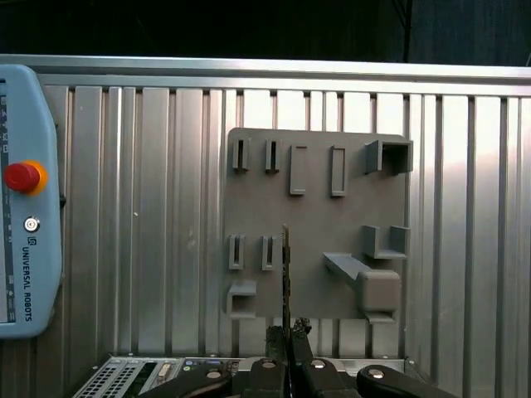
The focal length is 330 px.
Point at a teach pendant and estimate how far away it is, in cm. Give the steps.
Position in the image: (25, 208)
Opposite edges: (31, 70), (31, 337)
Apparent span = 337 - 70 = 267 px
Actual span ≈ 28.3 cm
Distance from the camera = focal length * actual span / apparent span = 330 * 28.3 / 267 = 35.0 cm
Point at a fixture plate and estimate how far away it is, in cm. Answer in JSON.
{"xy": [315, 249], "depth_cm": 37.9}
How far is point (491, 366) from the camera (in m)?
0.39
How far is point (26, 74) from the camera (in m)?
0.34
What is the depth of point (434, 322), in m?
0.39
